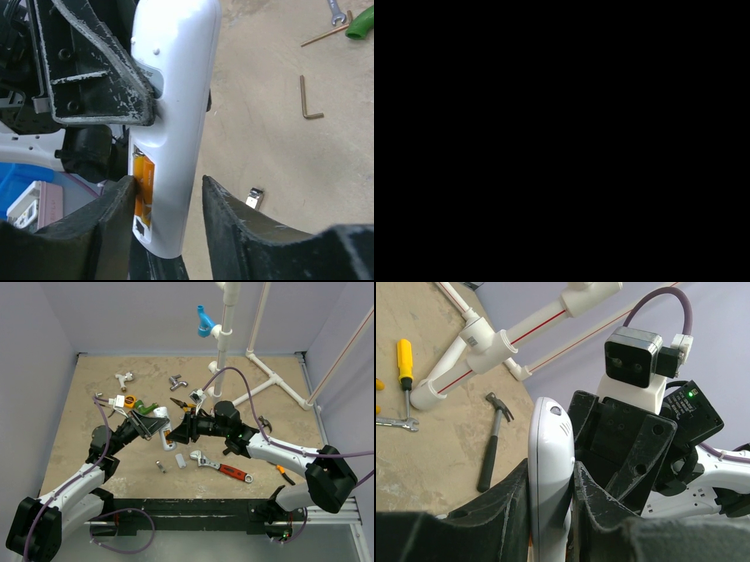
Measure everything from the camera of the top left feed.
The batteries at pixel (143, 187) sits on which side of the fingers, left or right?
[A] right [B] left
B
